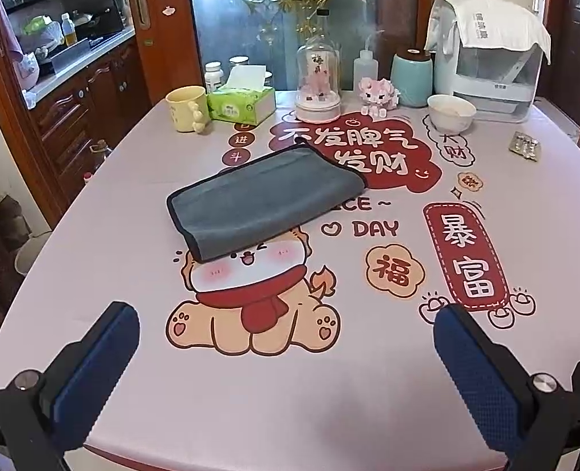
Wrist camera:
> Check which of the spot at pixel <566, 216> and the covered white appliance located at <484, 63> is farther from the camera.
The covered white appliance located at <484, 63>.
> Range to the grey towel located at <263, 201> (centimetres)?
55.3 centimetres.
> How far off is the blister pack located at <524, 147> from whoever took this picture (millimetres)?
657 millimetres.
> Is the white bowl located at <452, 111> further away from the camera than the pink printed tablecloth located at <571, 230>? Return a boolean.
True
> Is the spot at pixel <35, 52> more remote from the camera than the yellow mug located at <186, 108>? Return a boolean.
True
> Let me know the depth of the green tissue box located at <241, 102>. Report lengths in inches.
28.8 inches.
